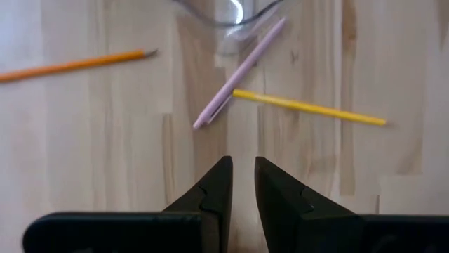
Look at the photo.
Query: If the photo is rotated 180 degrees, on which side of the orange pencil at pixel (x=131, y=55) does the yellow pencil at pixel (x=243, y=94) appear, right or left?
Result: Left
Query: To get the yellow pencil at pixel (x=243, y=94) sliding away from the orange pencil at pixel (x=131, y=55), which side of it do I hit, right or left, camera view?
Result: Left
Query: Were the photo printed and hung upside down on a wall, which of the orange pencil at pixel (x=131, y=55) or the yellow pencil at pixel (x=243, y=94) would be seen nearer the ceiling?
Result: The yellow pencil
